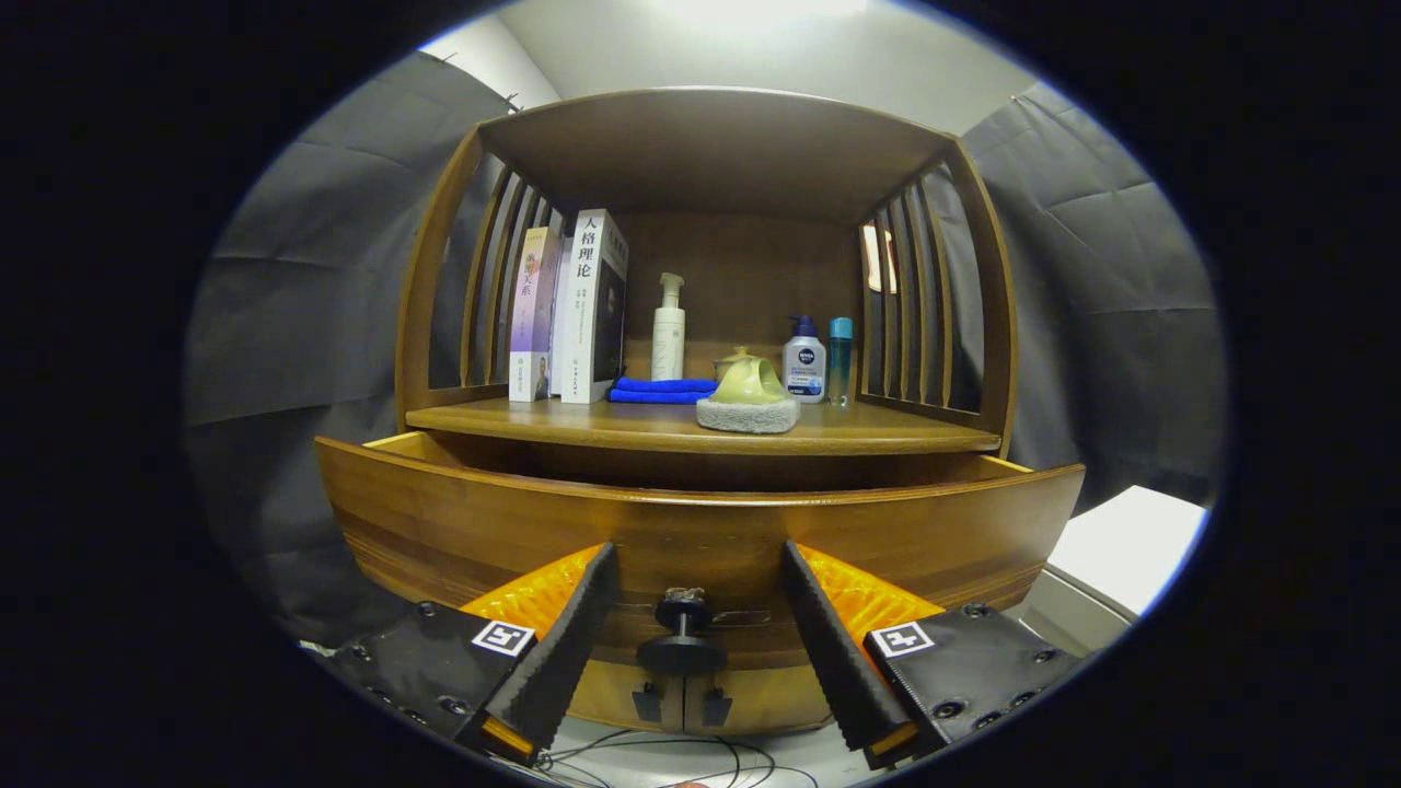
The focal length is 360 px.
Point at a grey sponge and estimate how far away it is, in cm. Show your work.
Pixel: (737, 417)
Edge pixels: (696, 414), (798, 416)
Apparent span = √((798 − 696)² + (416 − 414)²) = 102 px
Physical span ≈ 7.6 cm
Distance = focal length × physical span / apparent span = 360 × 7.6 / 102 = 26.8 cm
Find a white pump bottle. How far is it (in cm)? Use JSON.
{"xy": [669, 319], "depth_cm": 47.3}
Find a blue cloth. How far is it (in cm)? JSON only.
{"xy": [629, 384], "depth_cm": 42.1}
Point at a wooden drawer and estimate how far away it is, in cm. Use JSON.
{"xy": [464, 507], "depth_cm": 14.1}
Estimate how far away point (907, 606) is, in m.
0.083
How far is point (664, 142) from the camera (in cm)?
31.9
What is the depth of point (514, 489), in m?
0.140
